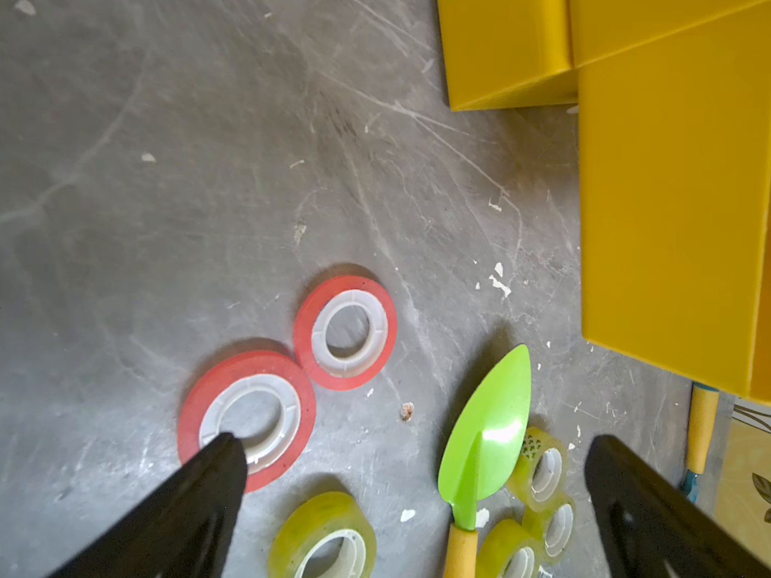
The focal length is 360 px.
After rotating the image a quarter turn to the left, would the yellow roll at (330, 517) sit above or below the bright green plastic trowel? below
Pulling the yellow plastic drawer at (719, 116) to centre it in the picture: is the leading edge its left or right side? left
A sideways reach starts at the yellow roll and ends at the bright green plastic trowel. Which image direction is that, right or left? right
